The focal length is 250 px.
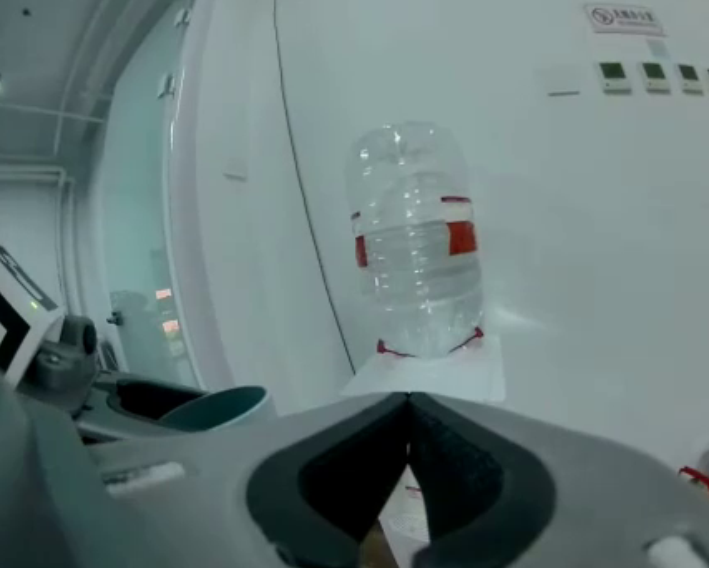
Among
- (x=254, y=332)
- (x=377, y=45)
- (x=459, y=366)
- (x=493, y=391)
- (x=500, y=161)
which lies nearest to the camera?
(x=493, y=391)

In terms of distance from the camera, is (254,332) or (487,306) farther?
(254,332)

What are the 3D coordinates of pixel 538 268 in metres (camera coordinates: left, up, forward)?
(-0.439, 0.033, 0.498)

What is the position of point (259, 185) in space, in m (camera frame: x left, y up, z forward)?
(0.342, 0.339, 0.847)

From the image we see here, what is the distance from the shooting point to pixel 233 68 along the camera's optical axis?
0.763 m

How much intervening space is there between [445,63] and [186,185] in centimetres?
82.0

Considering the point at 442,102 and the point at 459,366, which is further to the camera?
the point at 442,102

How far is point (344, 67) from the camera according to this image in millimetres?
633

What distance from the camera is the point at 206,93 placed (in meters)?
0.701

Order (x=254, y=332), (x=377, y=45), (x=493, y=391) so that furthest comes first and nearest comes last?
1. (x=254, y=332)
2. (x=377, y=45)
3. (x=493, y=391)

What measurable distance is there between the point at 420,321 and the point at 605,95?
731 mm

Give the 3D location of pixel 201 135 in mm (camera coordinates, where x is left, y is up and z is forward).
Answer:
(520, 465, 710)

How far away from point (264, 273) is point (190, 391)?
737mm

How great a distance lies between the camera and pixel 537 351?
1.732 ft

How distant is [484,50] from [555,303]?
703 mm

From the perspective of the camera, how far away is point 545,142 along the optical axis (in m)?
0.433

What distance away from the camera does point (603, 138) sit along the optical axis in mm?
356

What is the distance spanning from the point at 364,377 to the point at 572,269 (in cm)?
54.6

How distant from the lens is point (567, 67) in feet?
1.159

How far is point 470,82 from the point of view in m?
0.484

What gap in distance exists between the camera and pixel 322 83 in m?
0.675

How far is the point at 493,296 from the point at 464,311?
20.8 centimetres

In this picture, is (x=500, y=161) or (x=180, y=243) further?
(x=180, y=243)
